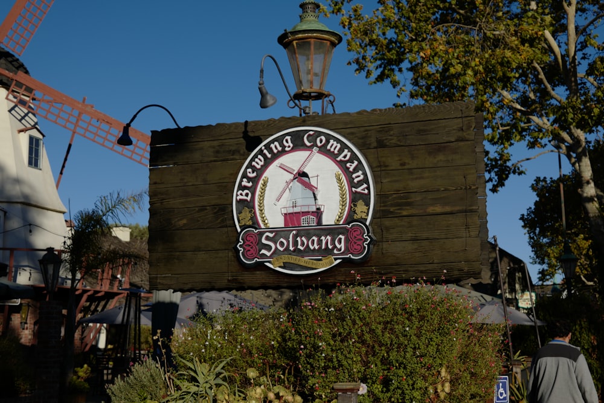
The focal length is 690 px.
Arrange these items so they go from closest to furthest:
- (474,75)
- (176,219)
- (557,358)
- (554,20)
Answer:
(557,358)
(176,219)
(474,75)
(554,20)

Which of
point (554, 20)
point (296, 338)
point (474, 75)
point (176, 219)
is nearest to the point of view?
point (296, 338)

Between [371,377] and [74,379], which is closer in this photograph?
[371,377]

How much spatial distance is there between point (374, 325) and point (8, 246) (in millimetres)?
22245

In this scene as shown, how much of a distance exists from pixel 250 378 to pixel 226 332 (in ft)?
2.93

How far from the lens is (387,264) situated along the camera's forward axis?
862cm

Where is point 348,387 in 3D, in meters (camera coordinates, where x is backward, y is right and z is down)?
(-6.64, 0.45, 1.79)

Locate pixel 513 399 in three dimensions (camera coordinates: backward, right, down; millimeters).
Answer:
(-10500, 3205, 3007)

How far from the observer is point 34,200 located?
1102 inches

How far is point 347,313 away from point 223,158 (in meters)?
3.11

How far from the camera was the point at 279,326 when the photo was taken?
8.70 meters

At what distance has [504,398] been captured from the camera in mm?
8508

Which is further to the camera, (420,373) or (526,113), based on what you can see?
(526,113)

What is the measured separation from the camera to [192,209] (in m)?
9.66

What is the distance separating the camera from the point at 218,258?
9344 millimetres

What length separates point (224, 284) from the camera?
927 centimetres

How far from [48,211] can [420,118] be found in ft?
77.3

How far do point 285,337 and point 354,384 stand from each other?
1.71 m

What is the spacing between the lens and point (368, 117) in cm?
900

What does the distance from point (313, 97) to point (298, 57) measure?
59 cm

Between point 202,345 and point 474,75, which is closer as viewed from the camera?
point 202,345

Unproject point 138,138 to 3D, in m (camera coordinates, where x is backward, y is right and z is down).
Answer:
(-30.55, -7.22, -2.80)

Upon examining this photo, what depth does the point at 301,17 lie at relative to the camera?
9.70m
